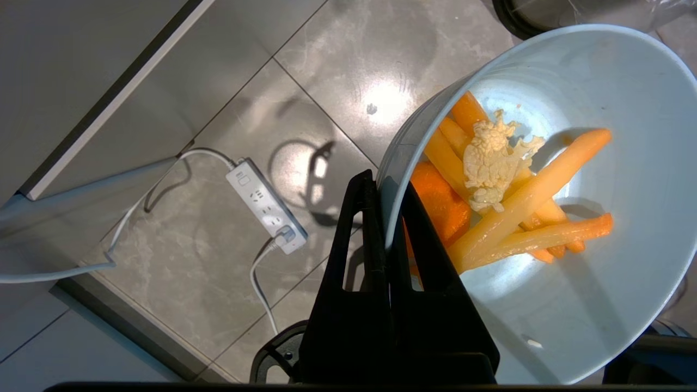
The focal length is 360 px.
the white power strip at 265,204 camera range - 721 mm
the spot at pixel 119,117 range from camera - 312 mm
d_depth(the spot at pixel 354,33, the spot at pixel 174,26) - 407 mm
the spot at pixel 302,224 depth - 768 mm
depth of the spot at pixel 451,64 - 698 mm
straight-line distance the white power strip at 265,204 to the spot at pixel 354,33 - 377 mm
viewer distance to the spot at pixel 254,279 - 796 mm
